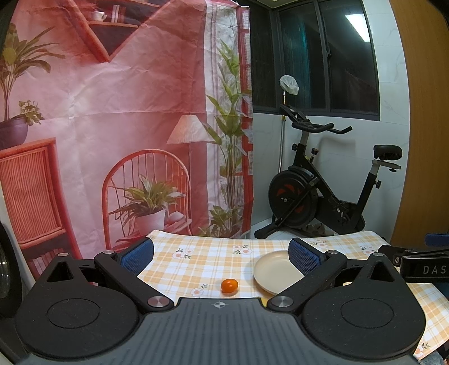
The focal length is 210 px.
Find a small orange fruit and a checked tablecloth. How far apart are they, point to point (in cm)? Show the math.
Small orange fruit: pixel (229, 285), depth ≈ 45.7 cm
Checked tablecloth: pixel (201, 260), depth ≈ 59.8 cm
Gap across the image ≈ 7.8 cm
Depth gap = 59.8 - 45.7 = 14.1 cm
Total distance = √(gap across the image² + depth gap²) = √(7.8² + 14.1²) = 16.1 cm
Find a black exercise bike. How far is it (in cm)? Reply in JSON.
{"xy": [322, 191], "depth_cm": 137.2}
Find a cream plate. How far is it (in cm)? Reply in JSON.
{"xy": [270, 273], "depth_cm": 51.9}
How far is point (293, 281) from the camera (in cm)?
48.2
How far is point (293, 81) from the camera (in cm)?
167.6
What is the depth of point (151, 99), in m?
0.69
